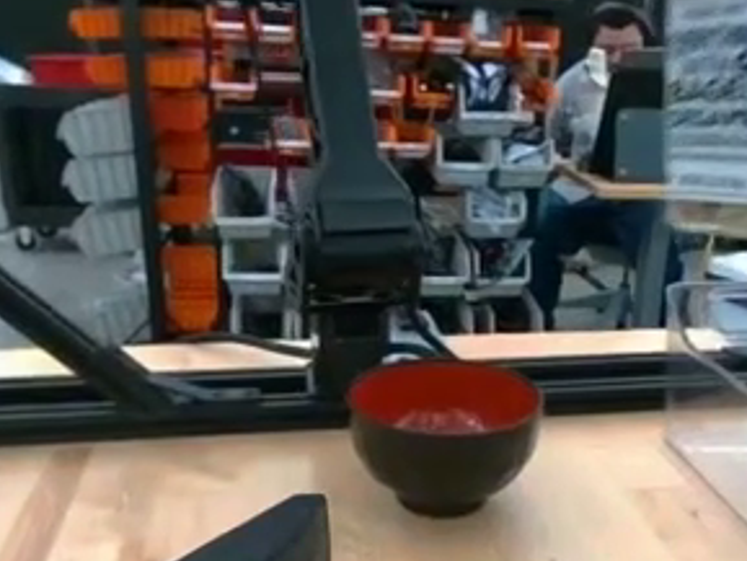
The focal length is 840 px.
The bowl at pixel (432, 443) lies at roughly 44.5 cm from the camera.
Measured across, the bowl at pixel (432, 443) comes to 10.2 cm.
